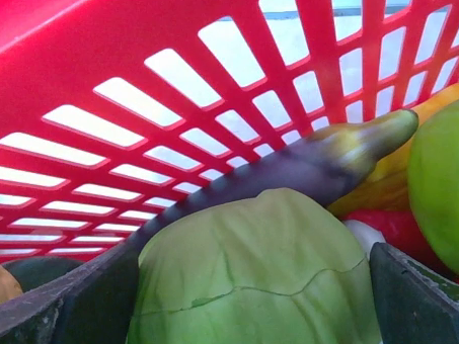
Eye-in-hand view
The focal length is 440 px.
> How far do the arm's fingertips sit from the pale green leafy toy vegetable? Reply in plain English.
I'd put it at 0.037 meters.
